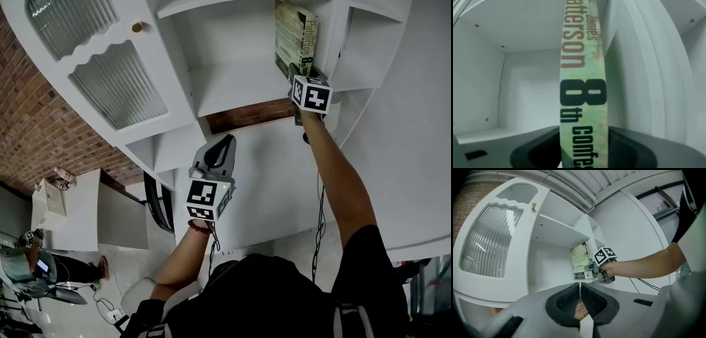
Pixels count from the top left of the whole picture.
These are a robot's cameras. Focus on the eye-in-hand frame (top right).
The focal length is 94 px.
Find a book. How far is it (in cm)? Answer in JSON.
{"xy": [582, 77], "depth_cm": 8.6}
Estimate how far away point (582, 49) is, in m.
0.09
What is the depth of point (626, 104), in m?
0.11
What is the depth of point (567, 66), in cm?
8.8
